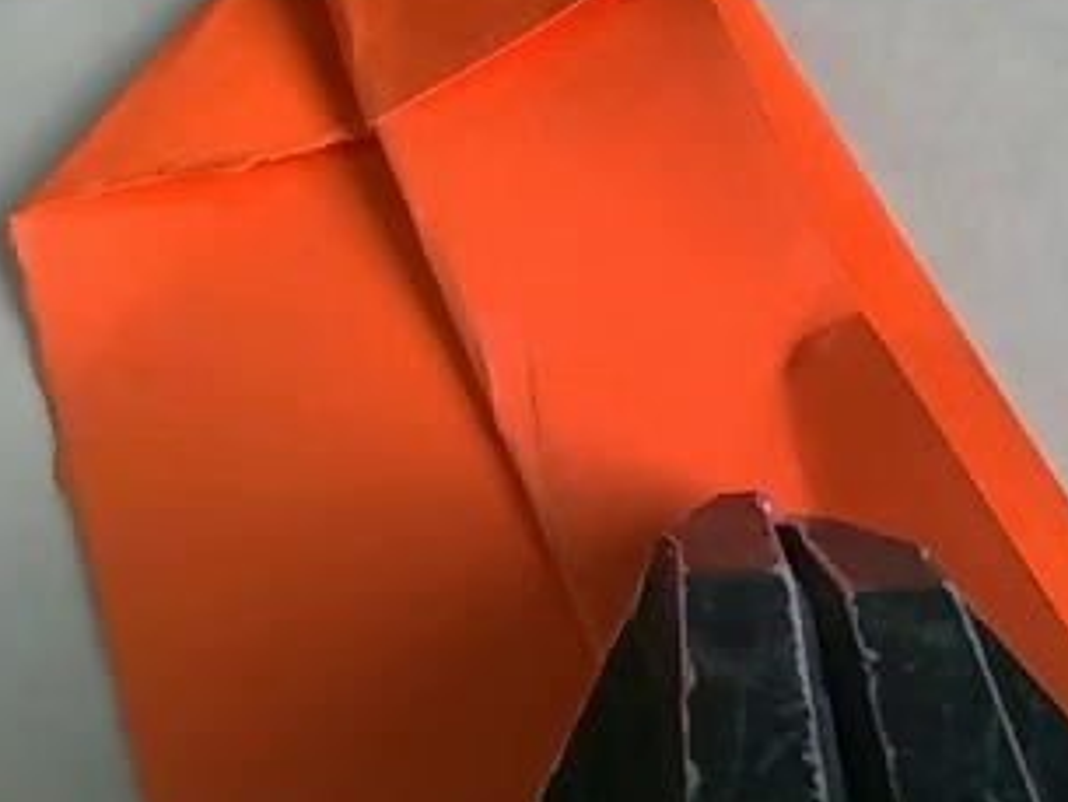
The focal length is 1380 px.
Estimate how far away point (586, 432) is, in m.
0.111
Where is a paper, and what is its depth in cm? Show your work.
Position in the image: (474, 253)
Edge pixels: (109, 638), (859, 172)
Apparent size = √((859 − 109)² + (638 − 172)²) = 883 px
Physical size ≈ 7.3 cm
Depth = focal length × physical size ÷ apparent size = 1380 × 7.3 ÷ 883 = 11.4 cm
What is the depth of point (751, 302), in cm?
11.8
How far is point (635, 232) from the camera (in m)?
0.121
